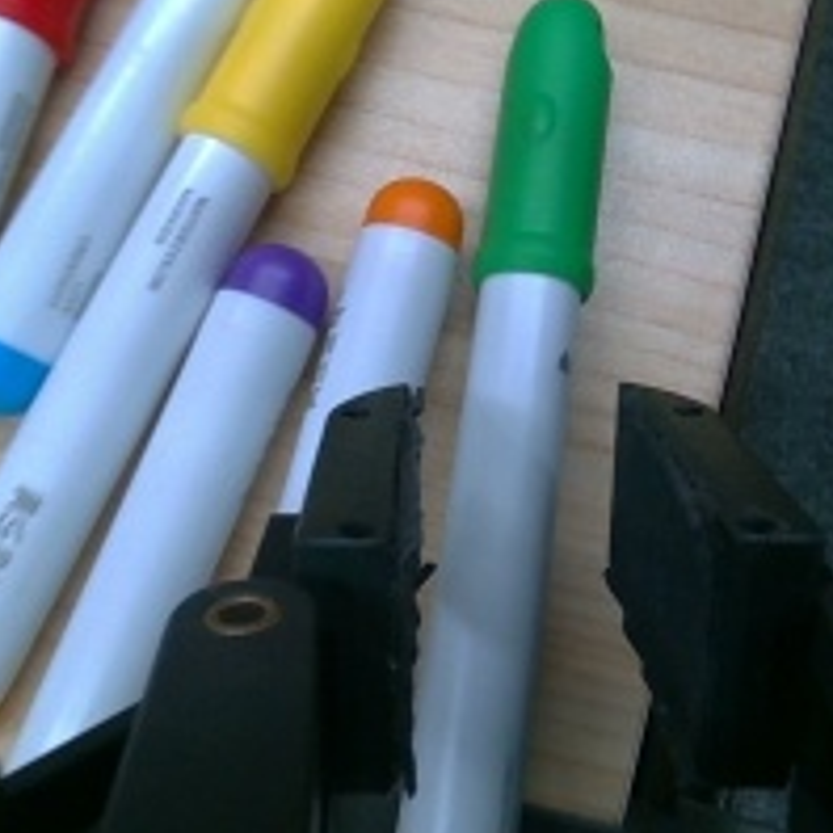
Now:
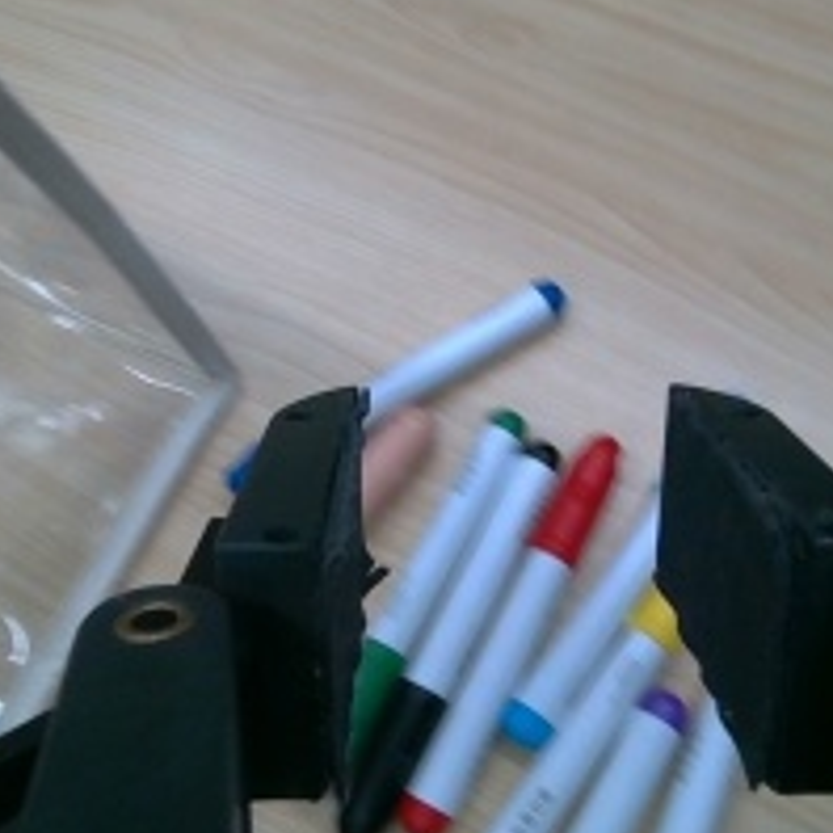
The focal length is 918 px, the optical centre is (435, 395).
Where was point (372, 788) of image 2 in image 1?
out of view
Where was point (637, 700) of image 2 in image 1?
[214, 274]
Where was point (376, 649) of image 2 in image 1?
out of view
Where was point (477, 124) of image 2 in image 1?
out of view
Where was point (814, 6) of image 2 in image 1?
out of view
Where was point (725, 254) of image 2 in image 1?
out of view
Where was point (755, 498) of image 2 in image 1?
on the gripper
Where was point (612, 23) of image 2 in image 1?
out of view
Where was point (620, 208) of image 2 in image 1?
out of view
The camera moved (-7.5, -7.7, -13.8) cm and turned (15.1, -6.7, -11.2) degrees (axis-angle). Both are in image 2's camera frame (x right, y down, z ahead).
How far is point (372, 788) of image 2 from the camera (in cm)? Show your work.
Match in image 1: out of view, so can't triangulate
Depth ≈ 25.7 cm
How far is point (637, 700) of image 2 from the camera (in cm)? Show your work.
Match in image 1: (214, 274)
Lens distortion: small
With the camera's turn undone = (214, 274) rotated by (-15.1, 6.7, 11.2) degrees = (329, 487)
Disparity in x = 329 − 637 = -308 px
Pixels from centre = 329 − 435 = -106 px
Depth = (focal length × move right − pixels from centre × move ahead) / disparity = (918 × (-7.5) − (-106) × (-13.8)) / (-308) = (-6885 − 1462.8) / (-308) = -8347.8 / (-308) = 27.1 cm
